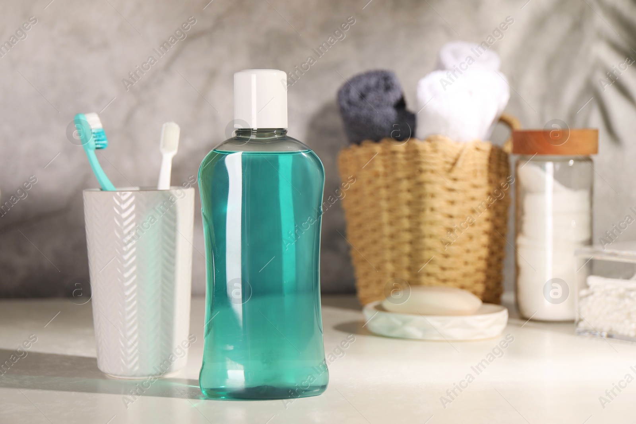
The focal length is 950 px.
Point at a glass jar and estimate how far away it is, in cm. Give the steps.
Position in the image: (551, 217)
Edges: (543, 320), (558, 130)
Size in the image = √((558 − 543)² + (320 − 130)²) = 191 px
Real size ≈ 15.8 cm
Distance from the camera = focal length × real size ÷ size in the image = 950 × 15.8 ÷ 191 = 78.6 cm
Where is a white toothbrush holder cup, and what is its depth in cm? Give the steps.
Position in the image: (141, 278)
Edges: (139, 188), (143, 378)
Size in the image = √((143 − 139)² + (378 − 188)²) = 190 px
Real size ≈ 12.4 cm
Distance from the camera = focal length × real size ÷ size in the image = 950 × 12.4 ÷ 190 = 62.0 cm
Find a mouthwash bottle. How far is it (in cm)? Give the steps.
Position in the image: (262, 252)
Edges: (260, 69), (262, 397)
Size in the image = √((262 − 260)² + (397 − 69)²) = 328 px
Real size ≈ 20.3 cm
Distance from the camera = focal length × real size ÷ size in the image = 950 × 20.3 ÷ 328 = 58.8 cm
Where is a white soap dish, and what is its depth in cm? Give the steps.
Position in the image: (437, 324)
Edges: (365, 321), (506, 324)
Size in the image = √((506 − 365)² + (324 − 321)²) = 141 px
Real size ≈ 10.7 cm
Distance from the camera = focal length × real size ÷ size in the image = 950 × 10.7 ÷ 141 = 72.1 cm
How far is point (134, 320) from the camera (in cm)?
62.5
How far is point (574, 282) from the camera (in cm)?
77.3
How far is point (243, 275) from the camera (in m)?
0.59
